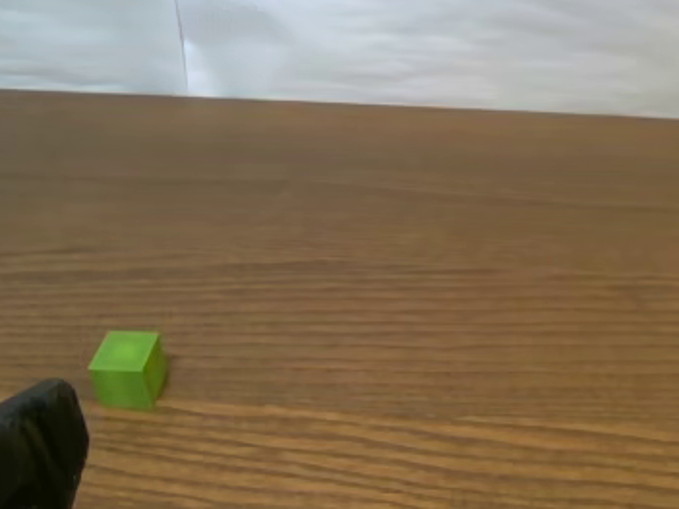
> Robot self-check: advance 6.5 cm in gripper direction; still short of the small green plastic cube?
yes
> Lateral shift needed to align the end effector with the small green plastic cube?
left 12.6 cm
